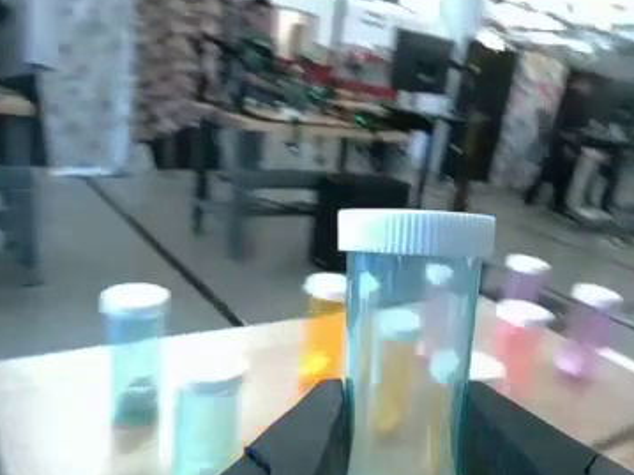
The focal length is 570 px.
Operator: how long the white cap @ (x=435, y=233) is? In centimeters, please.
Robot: 2.4 centimeters
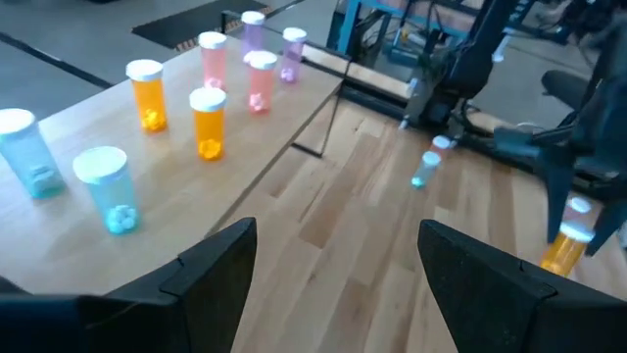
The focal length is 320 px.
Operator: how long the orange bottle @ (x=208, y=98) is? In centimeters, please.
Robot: 6.4 centimeters
